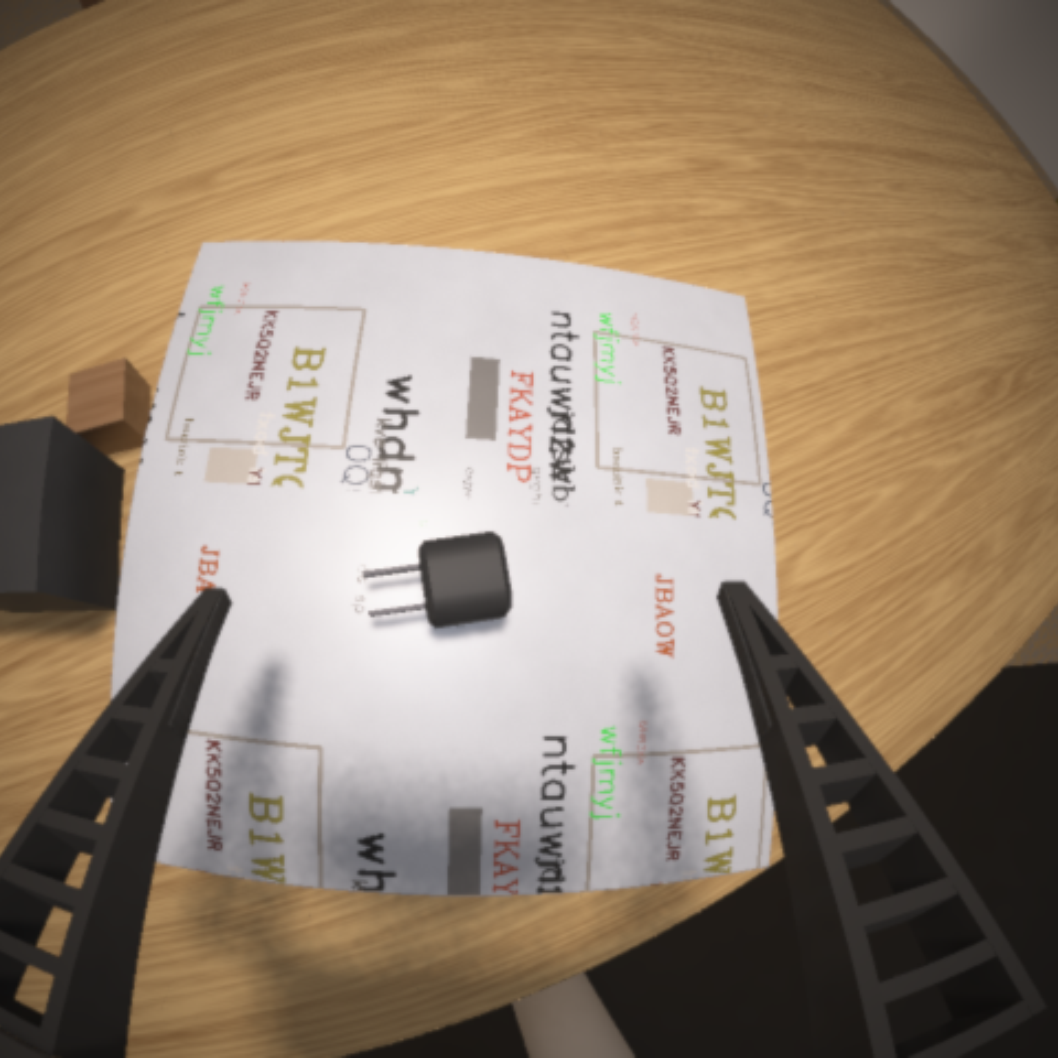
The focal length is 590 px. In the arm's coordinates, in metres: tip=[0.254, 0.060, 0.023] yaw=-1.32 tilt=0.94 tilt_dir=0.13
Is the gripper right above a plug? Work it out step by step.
Plug: at (457, 580)
Where the gripper would land, going straight down: (452, 616)
Gap right in the picture ≈ 0.002 m
Gap up in the picture ≈ 0.010 m
Picture right, in the arm's axes = (cos(yaw), sin(yaw)) = (cos(-1.32), sin(-1.32)) = (0.248, -0.969)
Picture up, in the arm's axes = (-sin(yaw), cos(yaw)) = (0.969, 0.248)
Move = gap right × picture right + gap up × picture up = 0.002 × (0.248, -0.969) + 0.010 × (0.969, 0.248) = (0.010, 0.001) m
Goal = tip + move = (0.254, 0.060) + (0.010, 0.001) = (0.264, 0.061) m
Distance to move = √(0.010² + 0.001²) = 0.010 m
Lined up (within 0.02 m)? 0.010 < 0.02, so yes
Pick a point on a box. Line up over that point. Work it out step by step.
Box: at (406, 444)
Where the gripper would land, going straight down: (452, 616)
Gap right in the picture ≈ -0.016 m
Gap up in the picture ≈ 0.063 m
Picture right, in the arm's axes = (cos(yaw), sin(yaw)) = (cos(-1.32), sin(-1.32)) = (0.248, -0.969)
Picture up, in the arm's axes = (-sin(yaw), cos(yaw)) = (0.969, 0.248)
Move = gap right × picture right + gap up × picture up = -0.016 × (0.248, -0.969) + 0.063 × (0.969, 0.248) = (0.057, 0.031) m
Goal = tip + move = (0.254, 0.060) + (0.057, 0.031) = (0.311, 0.091) m
Distance to move = √(0.057² + 0.031²) = 0.065 m
Already lined up (within 0.02 m)? 0.065 ≥ 0.02, so no
